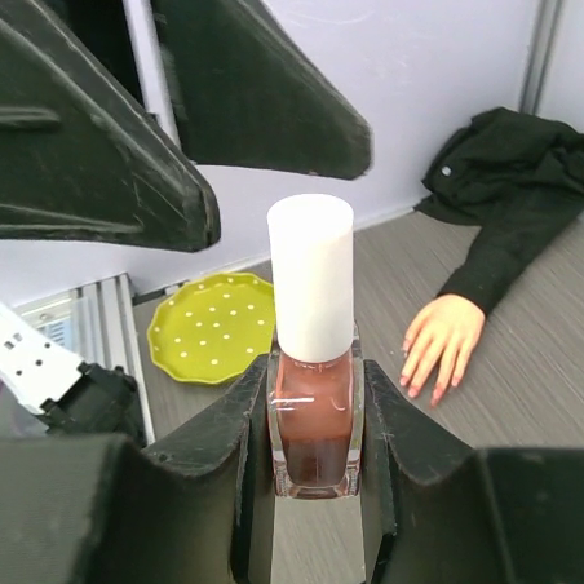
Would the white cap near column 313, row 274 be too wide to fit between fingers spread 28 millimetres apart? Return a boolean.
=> false
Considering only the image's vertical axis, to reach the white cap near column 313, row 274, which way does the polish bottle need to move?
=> up
